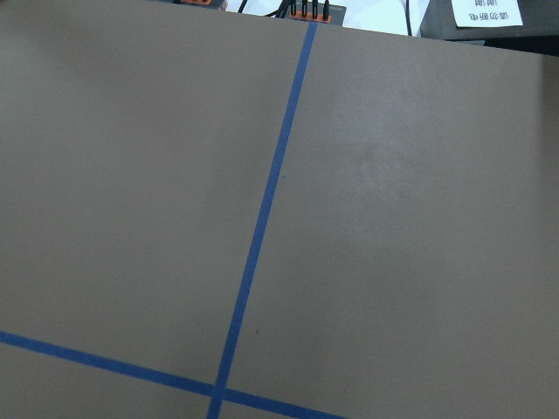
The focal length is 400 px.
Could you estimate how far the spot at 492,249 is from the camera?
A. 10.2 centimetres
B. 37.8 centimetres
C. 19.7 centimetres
B.
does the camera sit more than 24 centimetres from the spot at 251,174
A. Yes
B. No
A.
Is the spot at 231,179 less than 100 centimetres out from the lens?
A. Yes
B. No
A.
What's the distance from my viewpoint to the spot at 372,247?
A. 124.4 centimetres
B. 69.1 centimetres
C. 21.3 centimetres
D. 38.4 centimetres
D.
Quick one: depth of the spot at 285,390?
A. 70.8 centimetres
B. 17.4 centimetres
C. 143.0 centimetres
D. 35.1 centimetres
D.
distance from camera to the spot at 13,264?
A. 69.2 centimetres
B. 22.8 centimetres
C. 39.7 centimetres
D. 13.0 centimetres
C.
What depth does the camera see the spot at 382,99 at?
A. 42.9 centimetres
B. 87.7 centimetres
A.
